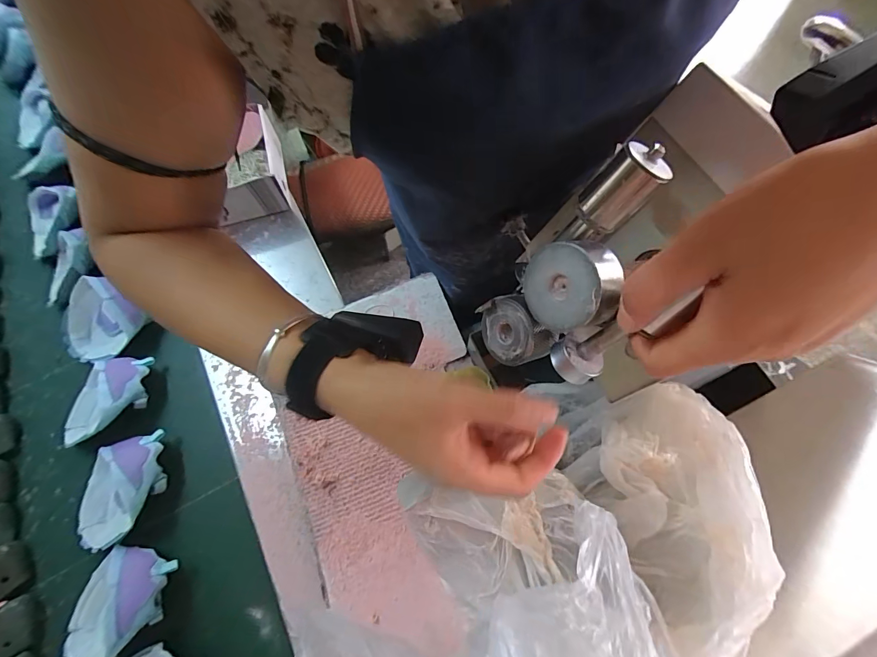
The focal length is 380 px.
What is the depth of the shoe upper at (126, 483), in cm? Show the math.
Edges: (144, 435), (106, 549)
Real size ~ 16.7 cm
Size in pixels = sqrt((144 - 106)**2 + (549 - 435)**2) = 120 px
Depth = focal length * real size / size in pixels = 380 * 16.7 / 120 = 52.9 cm
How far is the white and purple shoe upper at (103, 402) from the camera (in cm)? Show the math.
Edges: (152, 358), (66, 447)
Real size ~ 18.7 cm
Size in pixels = sqrt((152 - 66)**2 + (447 - 358)**2) = 124 px
Depth = focal length * real size / size in pixels = 380 * 18.7 / 124 = 57.3 cm
